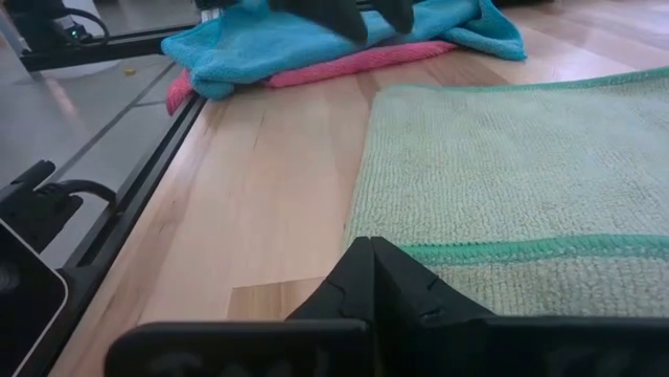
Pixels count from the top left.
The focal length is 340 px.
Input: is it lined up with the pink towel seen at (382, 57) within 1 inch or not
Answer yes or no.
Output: no
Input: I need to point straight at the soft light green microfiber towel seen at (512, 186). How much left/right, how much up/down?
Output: Roughly 2.6 inches right and 0.2 inches up.
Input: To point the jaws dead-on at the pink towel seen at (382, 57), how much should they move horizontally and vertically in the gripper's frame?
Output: Move 1.1 inches right and 2.4 inches up.
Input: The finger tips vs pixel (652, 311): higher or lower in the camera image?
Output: The finger tips are higher in the camera image.
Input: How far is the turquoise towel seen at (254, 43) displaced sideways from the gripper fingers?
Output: My estimate is 3.3 inches left.
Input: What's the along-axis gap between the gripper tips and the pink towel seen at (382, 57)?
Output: The pink towel seen at (382, 57): 8.8 inches.
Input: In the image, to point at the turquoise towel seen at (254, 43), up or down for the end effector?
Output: Shift up.
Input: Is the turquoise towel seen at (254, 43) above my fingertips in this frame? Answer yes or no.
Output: Yes.
